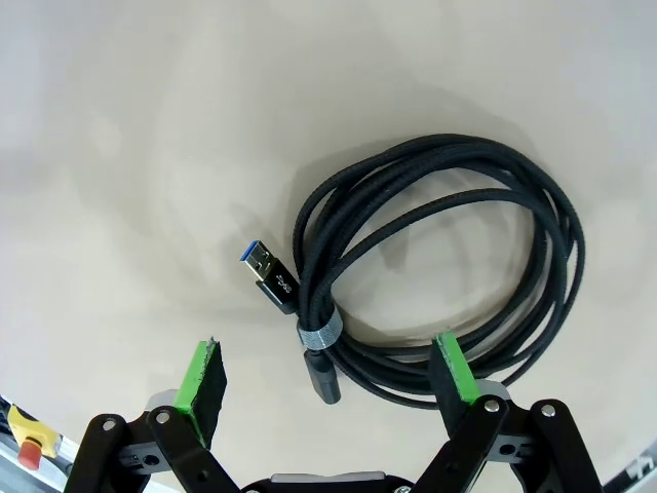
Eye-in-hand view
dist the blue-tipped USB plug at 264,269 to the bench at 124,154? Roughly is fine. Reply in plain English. About 0.08 m, straight-line.
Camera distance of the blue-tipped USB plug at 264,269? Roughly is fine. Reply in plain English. Maybe 0.15 m.
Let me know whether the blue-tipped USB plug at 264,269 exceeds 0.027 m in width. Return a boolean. False
